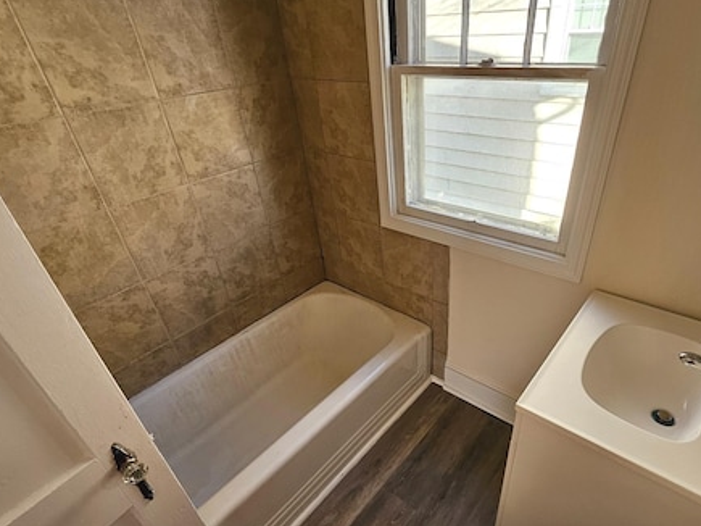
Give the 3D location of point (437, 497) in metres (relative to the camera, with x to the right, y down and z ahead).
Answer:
(0.34, 0.90, 1.39)

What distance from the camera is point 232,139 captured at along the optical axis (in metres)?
1.67

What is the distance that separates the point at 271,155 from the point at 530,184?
108cm

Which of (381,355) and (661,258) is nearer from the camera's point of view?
(661,258)

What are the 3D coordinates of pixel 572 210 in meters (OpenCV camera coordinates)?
(0.67, -0.15, 1.12)

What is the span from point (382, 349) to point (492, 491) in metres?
0.74

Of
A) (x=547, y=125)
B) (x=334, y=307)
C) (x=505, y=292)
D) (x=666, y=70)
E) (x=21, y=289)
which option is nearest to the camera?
(x=21, y=289)

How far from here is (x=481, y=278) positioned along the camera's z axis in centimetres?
146

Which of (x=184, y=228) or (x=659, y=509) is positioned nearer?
(x=659, y=509)

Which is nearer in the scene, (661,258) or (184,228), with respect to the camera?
(661,258)

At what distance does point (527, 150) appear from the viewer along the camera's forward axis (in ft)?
3.93

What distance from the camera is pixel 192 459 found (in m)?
1.71

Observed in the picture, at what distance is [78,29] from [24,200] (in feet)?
1.66

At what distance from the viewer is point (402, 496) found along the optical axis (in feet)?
4.64

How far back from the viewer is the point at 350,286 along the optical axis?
208 centimetres

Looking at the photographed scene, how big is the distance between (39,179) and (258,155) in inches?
28.3

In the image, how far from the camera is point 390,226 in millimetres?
1638

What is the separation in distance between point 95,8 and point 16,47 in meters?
0.24

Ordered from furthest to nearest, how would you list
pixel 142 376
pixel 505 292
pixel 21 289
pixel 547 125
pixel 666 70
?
pixel 142 376
pixel 505 292
pixel 547 125
pixel 666 70
pixel 21 289

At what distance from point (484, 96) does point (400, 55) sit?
1.07ft

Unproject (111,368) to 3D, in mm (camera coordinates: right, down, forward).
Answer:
(-877, 409, 1579)

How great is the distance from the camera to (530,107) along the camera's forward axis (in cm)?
114

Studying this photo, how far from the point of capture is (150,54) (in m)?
1.42
